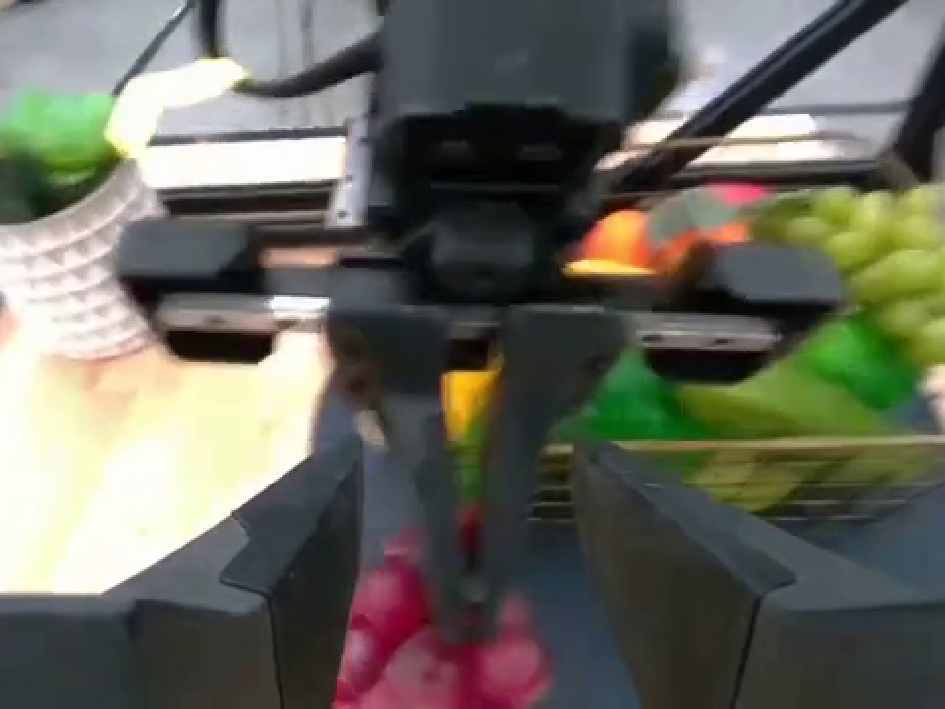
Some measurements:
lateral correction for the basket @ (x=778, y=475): right
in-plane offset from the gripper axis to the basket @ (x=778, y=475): 16.0 cm right; 9.3 cm down
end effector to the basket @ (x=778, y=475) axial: 15.8 cm
